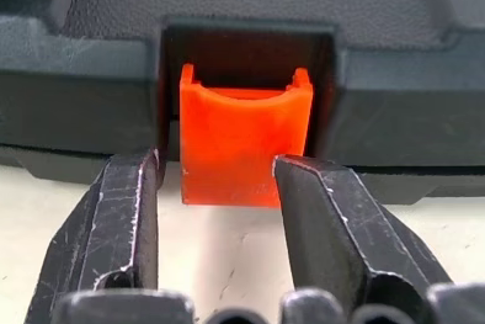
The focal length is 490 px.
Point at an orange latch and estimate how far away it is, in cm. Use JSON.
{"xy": [234, 128], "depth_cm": 10.4}
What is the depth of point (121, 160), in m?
0.100
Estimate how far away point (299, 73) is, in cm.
10.6
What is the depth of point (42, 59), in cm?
10.1
